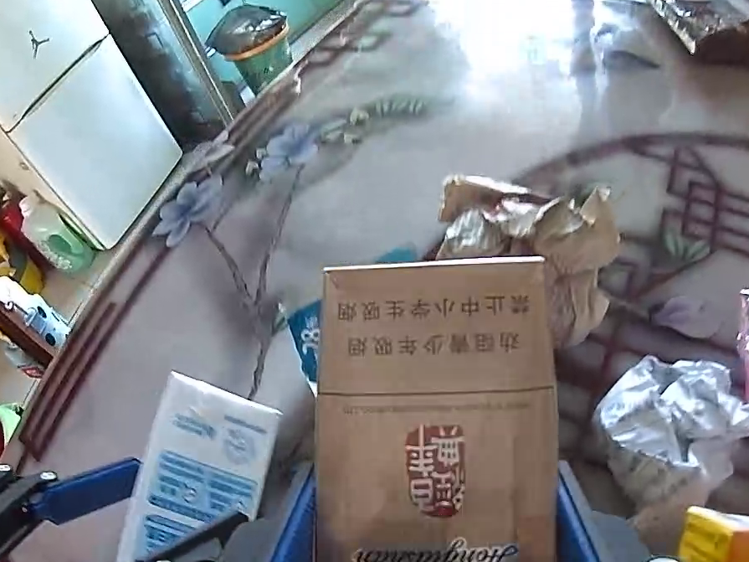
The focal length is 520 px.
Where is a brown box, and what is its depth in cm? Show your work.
Position in the image: (436, 360)
Opposite edges: (317, 454), (556, 447)
Apparent size = √((556 - 317)² + (454 - 447)²) = 239 px
Actual size ≈ 5.2 cm
Distance from the camera = focal length · actual size / apparent size = 520 · 5.2 / 239 = 11.3 cm
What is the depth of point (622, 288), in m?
0.25
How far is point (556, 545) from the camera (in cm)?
10.0
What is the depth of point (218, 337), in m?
0.28
